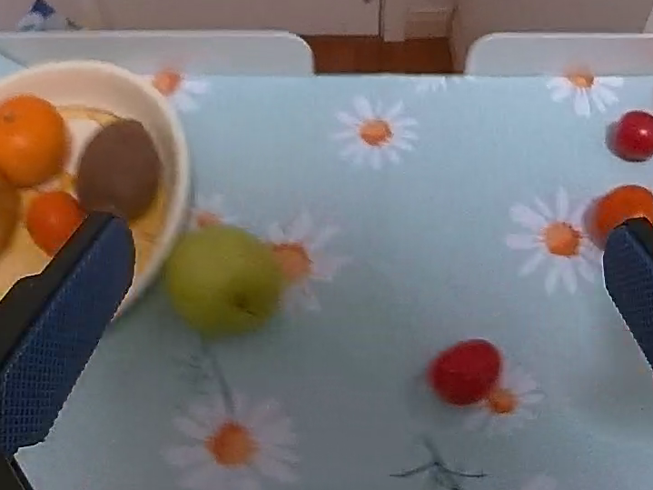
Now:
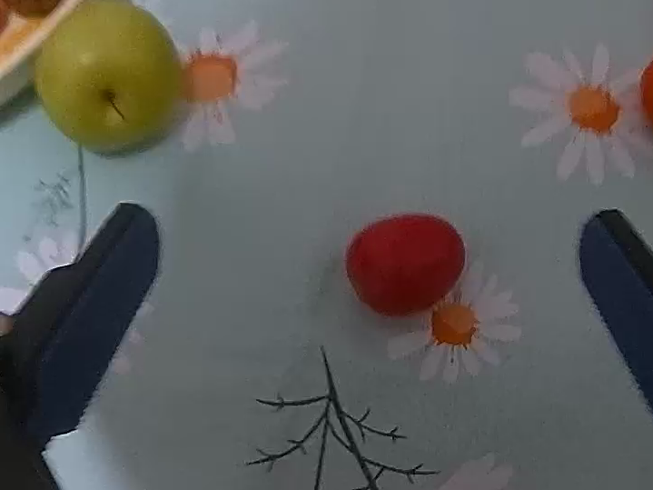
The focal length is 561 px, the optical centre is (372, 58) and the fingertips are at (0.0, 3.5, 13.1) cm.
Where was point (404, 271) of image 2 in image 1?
[471, 378]
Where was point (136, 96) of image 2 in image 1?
[260, 298]
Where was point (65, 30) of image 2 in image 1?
[188, 255]
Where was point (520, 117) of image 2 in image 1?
[514, 255]
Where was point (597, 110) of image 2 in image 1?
[565, 240]
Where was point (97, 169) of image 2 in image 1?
[221, 347]
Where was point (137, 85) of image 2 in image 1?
[262, 292]
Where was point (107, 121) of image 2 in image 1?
[238, 318]
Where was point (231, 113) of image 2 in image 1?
[313, 288]
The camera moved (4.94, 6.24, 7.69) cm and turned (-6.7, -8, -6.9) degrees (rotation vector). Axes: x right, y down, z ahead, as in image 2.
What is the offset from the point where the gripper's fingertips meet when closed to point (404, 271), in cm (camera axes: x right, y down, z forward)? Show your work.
Match in image 1: (471, 378)
Lens distortion: too large to triangulate
Depth by eye ≈ 14.4 cm
Right of the camera ≈ 0.9 cm
Down from the camera ≈ 5.8 cm
Offset = (right, down, depth) - fingertips = (0.9, 5.8, 14.4) - (0.0, 3.5, 13.1) = (0.9, 2.3, 1.3) cm
Between the fingers? no
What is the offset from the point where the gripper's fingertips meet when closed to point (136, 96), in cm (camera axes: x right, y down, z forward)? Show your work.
Match in image 1: (260, 298)
Lens distortion: large, but it mostly cancels out here
Corrected for the turn = (260, 298) rotated by (6.7, 8, 6.9) degrees = (320, 210)
Disparity in x = 320 - 136 = 184 px
Pixels from centre = 320 - 372 = -52 px
Depth = (focal length × move right - pixels from centre × move ahead) / disparity = (561 × 4.94 - (-52) × 7.69) / 184 = (2771.34 - (-399.88)) / 184 = 3171.22 / 184 = 17.2 cm
Right of the camera ≈ -7.7 cm
Down from the camera ≈ 1.3 cm
Offset = (right, down, depth) - fingertips = (-7.7, 1.3, 17.2) - (0.0, 3.5, 13.1) = (-7.7, -2.2, 4.1) cm
Between the fingers? no
